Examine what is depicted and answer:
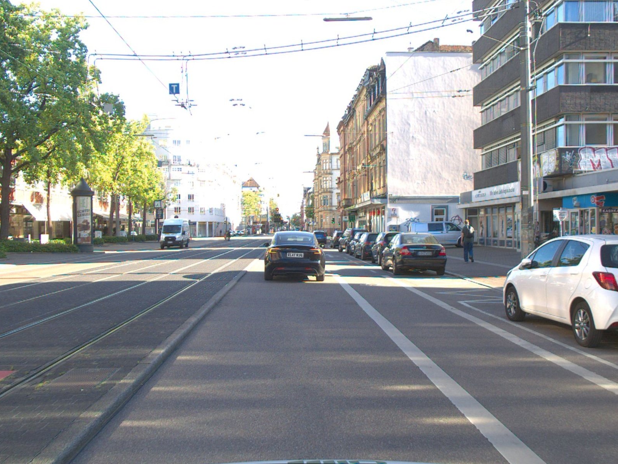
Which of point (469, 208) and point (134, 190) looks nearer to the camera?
point (469, 208)

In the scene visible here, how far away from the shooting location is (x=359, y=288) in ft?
53.7

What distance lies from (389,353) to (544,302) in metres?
3.73

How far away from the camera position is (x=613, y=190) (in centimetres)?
2615

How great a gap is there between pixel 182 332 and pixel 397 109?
4668 cm

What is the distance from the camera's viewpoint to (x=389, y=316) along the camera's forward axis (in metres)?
11.0

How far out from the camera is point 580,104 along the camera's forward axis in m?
31.8

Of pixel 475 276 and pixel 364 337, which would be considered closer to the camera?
pixel 364 337

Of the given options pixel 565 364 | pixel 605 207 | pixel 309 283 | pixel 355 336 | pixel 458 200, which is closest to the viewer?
pixel 565 364

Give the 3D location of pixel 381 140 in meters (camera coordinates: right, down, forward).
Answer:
(6.54, -7.85, 56.47)

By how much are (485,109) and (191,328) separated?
130 ft

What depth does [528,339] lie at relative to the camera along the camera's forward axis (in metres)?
8.85

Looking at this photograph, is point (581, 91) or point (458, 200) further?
point (458, 200)

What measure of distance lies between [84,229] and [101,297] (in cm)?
3528

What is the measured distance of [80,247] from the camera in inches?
1802

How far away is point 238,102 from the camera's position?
69.7 ft

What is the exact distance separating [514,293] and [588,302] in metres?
2.47

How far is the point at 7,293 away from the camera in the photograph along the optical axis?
1397cm

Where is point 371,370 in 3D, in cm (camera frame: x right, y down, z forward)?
(67, 142, 672)

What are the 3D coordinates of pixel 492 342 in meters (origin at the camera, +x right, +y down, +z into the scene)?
(2.52, 1.45, 8.59)

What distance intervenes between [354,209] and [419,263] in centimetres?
5365

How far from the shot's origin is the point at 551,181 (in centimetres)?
3346

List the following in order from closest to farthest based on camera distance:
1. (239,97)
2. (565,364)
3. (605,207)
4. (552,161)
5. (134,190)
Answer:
(565,364), (239,97), (605,207), (552,161), (134,190)
